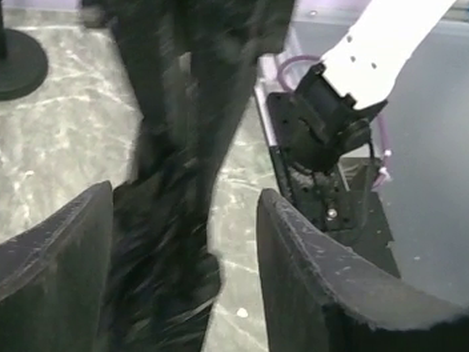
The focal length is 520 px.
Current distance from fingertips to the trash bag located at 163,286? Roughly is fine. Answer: about 4 centimetres
